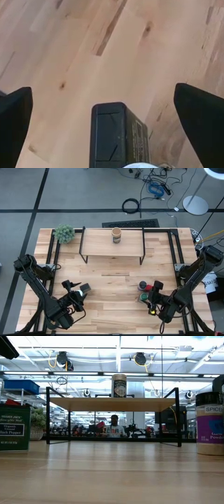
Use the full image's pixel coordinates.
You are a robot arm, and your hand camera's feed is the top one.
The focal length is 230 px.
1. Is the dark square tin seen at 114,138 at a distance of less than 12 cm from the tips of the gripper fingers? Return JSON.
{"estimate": true}
